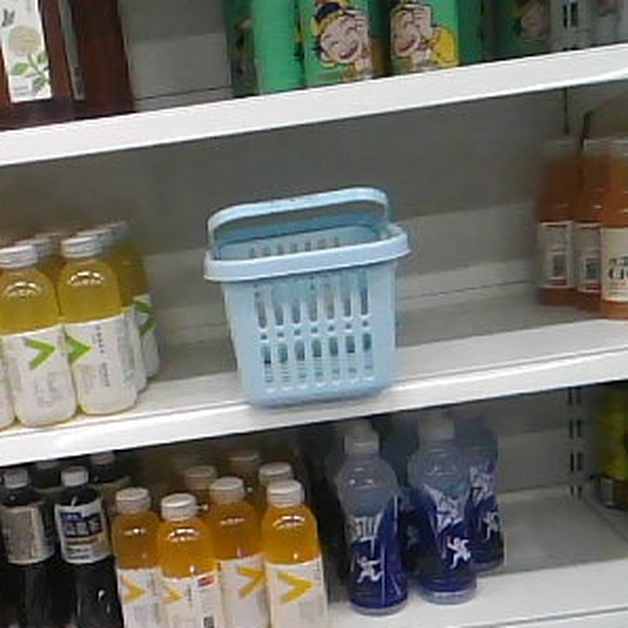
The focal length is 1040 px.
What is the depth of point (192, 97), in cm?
130.0
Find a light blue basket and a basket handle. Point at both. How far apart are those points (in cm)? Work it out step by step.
Light blue basket: pixel (301, 263), depth ≈ 97.0 cm
Basket handle: pixel (339, 198), depth ≈ 96.9 cm
Gap in the image plane ≈ 7.0 cm
Depth gap = 97.0 - 96.9 = 0.1 cm
Straight-line distance = √(gap in the image plane² + depth gap²) = √(7.0² + 0.1²) = 7.0 cm
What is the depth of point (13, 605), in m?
1.319
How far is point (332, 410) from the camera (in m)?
1.066
